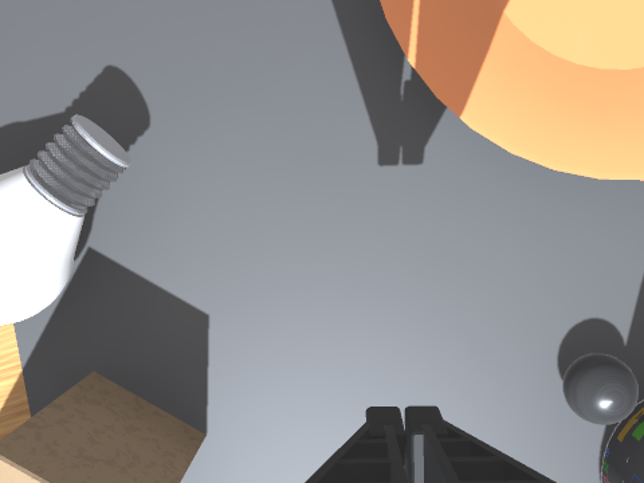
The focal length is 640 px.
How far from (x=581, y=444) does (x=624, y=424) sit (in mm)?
19

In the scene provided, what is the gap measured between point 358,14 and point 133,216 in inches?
4.65

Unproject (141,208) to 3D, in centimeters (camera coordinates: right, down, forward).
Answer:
(-7.1, -1.3, 25.3)

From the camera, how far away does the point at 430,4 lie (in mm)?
229

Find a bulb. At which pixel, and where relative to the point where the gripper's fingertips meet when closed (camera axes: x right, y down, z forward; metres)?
(15, 230), offset (-0.119, -0.050, 0.067)

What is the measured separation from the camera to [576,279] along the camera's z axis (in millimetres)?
249

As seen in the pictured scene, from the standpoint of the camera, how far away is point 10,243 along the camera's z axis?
0.21m

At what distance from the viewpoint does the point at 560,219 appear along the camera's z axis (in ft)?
0.81

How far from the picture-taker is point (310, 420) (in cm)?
25.8

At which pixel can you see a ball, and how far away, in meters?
[600,389], 0.227 meters

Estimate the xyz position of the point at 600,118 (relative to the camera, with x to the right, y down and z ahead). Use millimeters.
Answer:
(102, -45, 232)

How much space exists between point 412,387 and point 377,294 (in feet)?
0.13

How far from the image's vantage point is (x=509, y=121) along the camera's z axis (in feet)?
0.75

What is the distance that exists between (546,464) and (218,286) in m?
0.15

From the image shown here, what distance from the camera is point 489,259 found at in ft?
0.82

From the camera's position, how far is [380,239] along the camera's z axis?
25.0 cm
